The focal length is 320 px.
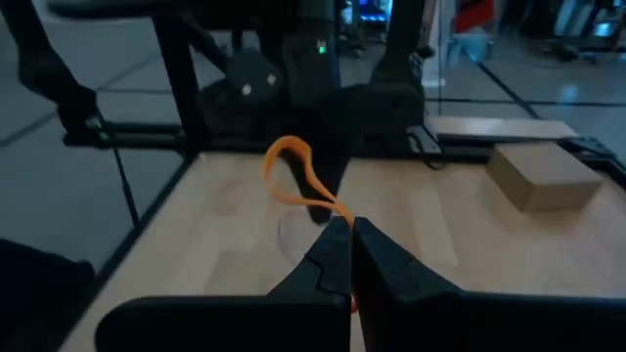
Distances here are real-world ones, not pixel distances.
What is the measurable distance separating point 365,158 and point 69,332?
18.64 inches

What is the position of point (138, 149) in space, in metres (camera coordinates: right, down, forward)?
(-0.355, -0.056, 0.626)

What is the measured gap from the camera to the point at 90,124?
61.9 cm

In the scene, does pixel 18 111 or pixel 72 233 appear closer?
pixel 72 233

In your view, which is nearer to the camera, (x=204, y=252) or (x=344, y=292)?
(x=344, y=292)

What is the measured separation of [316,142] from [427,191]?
1.050 ft

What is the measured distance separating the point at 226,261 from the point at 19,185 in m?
1.973

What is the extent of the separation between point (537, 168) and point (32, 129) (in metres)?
2.895

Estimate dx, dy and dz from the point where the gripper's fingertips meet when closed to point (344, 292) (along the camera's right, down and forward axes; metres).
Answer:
(-0.005, 0.003, -0.049)

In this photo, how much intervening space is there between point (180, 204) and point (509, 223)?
1.589 feet

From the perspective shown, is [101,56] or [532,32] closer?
[101,56]

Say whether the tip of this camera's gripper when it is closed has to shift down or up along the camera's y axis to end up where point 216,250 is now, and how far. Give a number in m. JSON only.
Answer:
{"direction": "down", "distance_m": 0.077}

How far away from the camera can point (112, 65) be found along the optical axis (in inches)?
126.82

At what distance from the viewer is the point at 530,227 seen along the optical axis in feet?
1.436

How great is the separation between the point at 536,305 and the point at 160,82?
333.7 centimetres

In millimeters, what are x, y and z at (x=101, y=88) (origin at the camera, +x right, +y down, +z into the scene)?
(-1952, -803, 2836)

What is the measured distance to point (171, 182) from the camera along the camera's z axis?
1.738ft

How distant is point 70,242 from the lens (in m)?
1.367

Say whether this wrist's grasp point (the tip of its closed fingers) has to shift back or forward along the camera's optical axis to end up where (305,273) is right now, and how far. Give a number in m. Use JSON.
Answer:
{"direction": "back", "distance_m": 0.042}

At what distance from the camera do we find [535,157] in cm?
48.9

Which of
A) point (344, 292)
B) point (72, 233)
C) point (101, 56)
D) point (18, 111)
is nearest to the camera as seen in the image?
point (344, 292)

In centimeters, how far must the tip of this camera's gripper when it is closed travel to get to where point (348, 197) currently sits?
38.9

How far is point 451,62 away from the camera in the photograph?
3531 mm

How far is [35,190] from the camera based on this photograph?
1656mm

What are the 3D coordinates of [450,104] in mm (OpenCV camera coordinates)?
(1134, -619, 2673)

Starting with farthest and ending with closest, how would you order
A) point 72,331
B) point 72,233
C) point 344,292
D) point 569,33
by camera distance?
point 569,33 > point 72,233 > point 72,331 > point 344,292

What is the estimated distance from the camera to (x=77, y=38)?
135.42 inches
